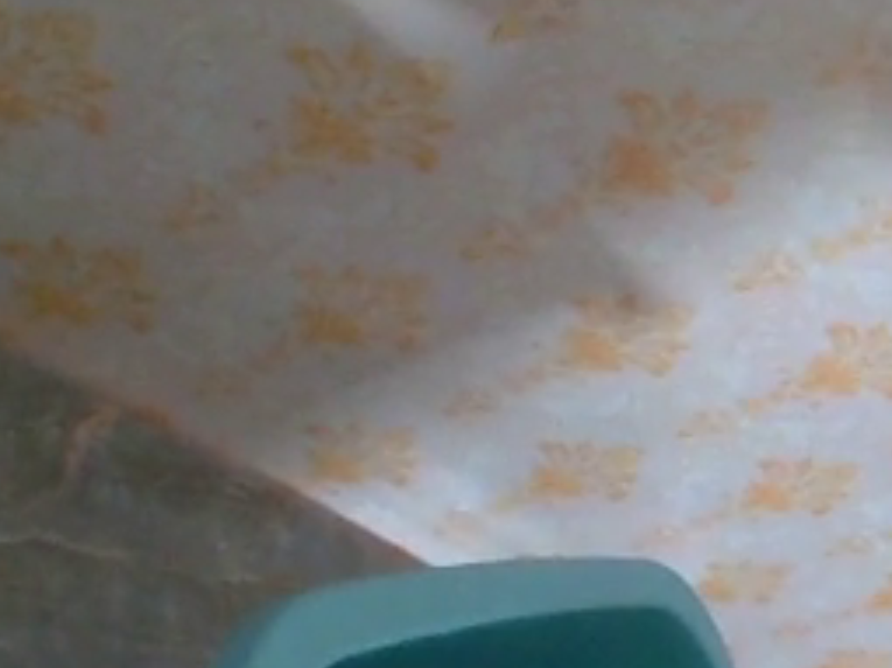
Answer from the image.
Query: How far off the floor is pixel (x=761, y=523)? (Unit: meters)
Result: 0.134 m
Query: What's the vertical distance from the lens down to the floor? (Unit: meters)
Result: 0.346 m
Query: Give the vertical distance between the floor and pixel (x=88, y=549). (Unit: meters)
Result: 0.000 m
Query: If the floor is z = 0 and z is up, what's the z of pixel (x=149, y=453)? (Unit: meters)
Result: 0.000 m
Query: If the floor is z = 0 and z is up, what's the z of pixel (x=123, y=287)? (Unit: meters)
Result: 0.047 m
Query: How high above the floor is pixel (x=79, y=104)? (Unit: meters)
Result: 0.099 m
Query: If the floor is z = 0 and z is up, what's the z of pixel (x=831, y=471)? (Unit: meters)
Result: 0.178 m
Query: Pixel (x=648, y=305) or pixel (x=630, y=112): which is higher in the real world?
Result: pixel (x=630, y=112)
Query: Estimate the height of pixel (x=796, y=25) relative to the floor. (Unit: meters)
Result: 0.269 m
